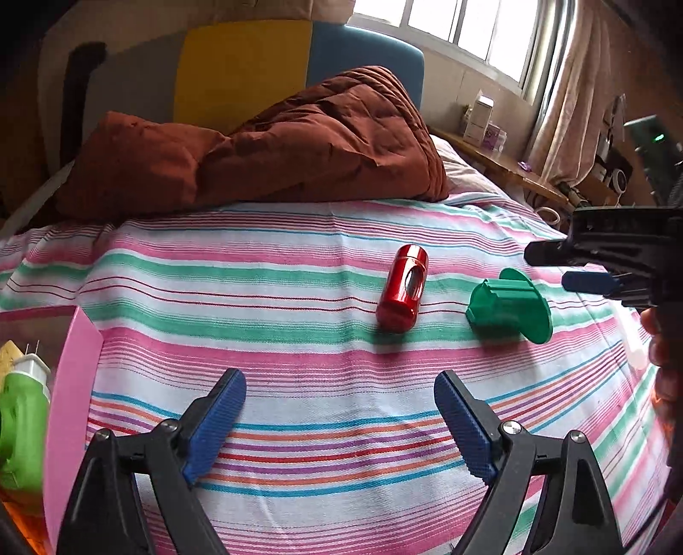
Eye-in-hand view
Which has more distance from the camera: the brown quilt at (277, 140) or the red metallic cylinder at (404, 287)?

the brown quilt

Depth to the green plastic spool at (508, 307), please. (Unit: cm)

16 centimetres

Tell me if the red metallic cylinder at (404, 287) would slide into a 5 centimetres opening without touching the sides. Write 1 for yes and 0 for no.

1

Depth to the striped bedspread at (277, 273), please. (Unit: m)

0.17 metres

